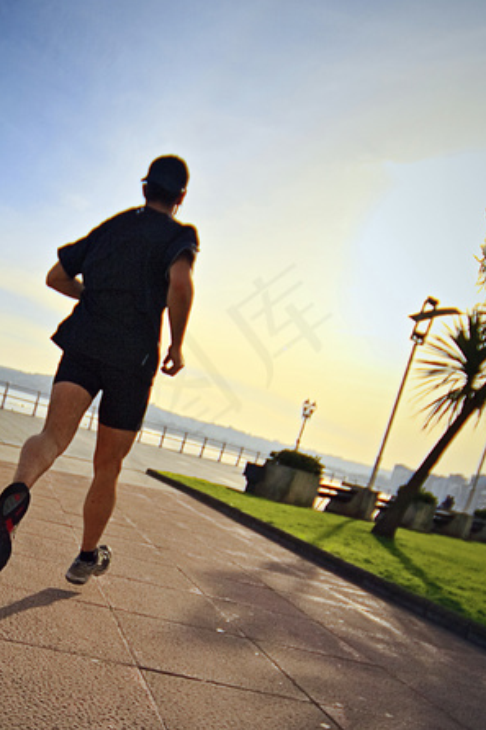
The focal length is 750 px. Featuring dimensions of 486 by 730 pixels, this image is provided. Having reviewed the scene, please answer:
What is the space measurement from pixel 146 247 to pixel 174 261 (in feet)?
0.46

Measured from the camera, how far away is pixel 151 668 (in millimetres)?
2828

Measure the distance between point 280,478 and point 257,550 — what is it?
38.0 feet

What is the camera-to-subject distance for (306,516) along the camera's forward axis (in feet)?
52.6

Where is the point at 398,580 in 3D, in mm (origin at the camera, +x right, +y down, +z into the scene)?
(1795, 2540, 8786)

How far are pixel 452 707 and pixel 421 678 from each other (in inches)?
18.9

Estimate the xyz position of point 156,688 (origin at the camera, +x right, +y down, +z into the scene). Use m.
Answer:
(-0.31, 1.20, 2.61)

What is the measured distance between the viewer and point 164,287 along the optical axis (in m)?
3.52

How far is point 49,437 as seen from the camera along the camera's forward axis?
3.19m

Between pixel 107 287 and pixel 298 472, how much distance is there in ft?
55.9

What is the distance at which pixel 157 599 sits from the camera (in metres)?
4.14

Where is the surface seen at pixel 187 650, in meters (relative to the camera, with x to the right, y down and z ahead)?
(-0.25, 1.30, 3.26)

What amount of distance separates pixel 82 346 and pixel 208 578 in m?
2.63

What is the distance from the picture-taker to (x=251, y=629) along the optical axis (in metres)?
4.13

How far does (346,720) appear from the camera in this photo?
9.69 ft

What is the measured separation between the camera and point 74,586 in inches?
151

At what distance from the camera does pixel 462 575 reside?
11849 millimetres

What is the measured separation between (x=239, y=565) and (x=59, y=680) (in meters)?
4.38
